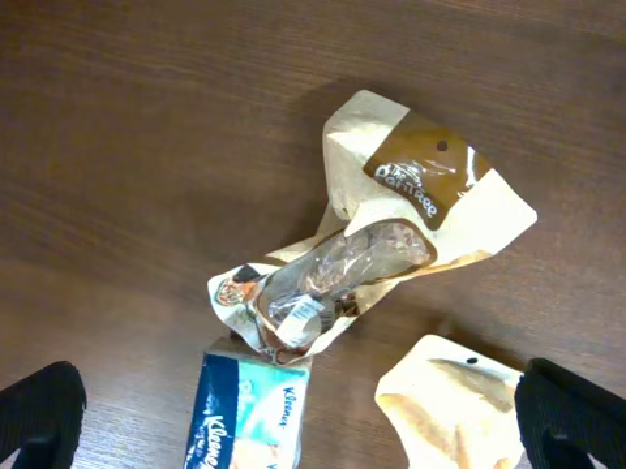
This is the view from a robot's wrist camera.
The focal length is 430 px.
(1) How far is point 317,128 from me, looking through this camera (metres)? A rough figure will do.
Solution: about 0.34 m
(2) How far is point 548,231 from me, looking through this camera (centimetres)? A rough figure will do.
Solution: about 32 cm
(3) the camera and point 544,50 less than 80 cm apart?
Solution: yes
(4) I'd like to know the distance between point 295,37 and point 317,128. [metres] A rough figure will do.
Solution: about 0.08 m
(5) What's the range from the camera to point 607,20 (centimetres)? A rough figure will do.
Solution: about 32 cm
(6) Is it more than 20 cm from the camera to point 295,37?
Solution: yes
